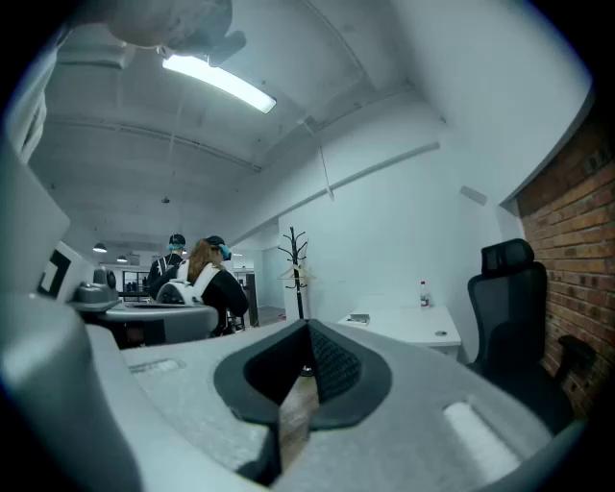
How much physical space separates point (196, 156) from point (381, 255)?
3.903 meters

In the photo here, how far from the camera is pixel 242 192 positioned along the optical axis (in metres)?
3.662

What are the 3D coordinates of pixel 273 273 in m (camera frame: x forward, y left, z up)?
(4.891, 1.145, -0.974)

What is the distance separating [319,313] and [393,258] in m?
1.108

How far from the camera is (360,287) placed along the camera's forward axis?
1411 millimetres

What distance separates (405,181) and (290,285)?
6.453ft

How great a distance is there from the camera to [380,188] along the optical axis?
1346mm

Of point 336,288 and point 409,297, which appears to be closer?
point 409,297

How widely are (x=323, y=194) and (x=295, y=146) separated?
4.031 feet

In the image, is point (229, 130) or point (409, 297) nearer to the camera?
point (409, 297)

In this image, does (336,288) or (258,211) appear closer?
(336,288)

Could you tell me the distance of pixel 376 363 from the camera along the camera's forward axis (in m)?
0.050

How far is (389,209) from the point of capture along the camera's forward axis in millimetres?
1272

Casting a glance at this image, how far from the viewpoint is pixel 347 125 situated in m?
1.574

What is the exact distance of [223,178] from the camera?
3.388 m

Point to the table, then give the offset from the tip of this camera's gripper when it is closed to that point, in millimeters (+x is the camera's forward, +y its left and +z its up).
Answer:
(408,327), offset (626, -655, -466)

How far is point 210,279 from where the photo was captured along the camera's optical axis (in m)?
0.825

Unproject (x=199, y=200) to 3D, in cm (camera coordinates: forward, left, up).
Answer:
(399.8, 349.9, 147.2)
